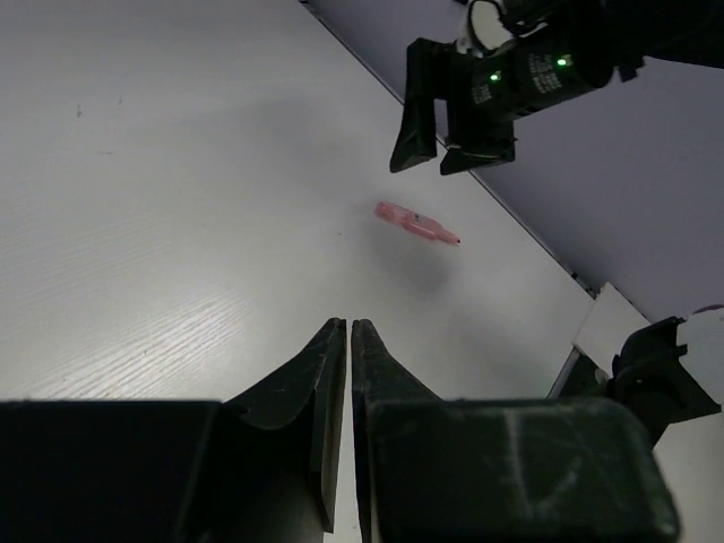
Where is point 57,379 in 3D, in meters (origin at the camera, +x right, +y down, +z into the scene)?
(-0.196, 0.065, 0.279)

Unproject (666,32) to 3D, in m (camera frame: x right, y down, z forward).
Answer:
(0.178, -0.145, 0.259)

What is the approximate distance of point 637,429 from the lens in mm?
33

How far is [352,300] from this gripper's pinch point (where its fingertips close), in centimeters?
28.2

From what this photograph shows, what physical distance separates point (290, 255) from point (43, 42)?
0.319 metres

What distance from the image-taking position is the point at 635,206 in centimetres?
62.8

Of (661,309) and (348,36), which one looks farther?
(348,36)

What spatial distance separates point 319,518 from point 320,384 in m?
0.028

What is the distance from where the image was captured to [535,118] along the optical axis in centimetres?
65.9

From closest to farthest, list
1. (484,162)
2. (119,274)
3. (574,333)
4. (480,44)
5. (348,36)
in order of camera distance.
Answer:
(119,274), (480,44), (484,162), (574,333), (348,36)

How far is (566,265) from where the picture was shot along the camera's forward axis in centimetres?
70.9

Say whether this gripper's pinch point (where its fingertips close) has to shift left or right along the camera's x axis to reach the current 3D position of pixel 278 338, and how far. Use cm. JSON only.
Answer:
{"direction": "left", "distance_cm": 6.6}

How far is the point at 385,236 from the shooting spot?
0.505 metres

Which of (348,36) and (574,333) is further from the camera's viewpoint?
(348,36)

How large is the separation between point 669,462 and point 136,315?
59.3 centimetres

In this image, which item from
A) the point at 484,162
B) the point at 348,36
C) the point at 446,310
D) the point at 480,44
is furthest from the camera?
the point at 348,36

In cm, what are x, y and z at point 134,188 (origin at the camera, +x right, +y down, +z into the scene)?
(-20.2, -7.8, 38.4)

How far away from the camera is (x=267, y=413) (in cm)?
7.0

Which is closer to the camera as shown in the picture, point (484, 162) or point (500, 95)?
point (500, 95)

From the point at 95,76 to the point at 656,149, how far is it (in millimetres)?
675

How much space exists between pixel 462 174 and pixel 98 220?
0.490 metres

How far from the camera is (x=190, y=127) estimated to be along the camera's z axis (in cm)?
45.7

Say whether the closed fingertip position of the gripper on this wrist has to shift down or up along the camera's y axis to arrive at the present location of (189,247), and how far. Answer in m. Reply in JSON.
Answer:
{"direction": "up", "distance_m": 0.043}

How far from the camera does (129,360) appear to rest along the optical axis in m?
0.305

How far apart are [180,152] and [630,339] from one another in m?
0.472

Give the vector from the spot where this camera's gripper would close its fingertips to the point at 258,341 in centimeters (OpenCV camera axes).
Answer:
(-8.1, 3.5, 21.0)

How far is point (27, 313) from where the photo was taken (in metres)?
0.291
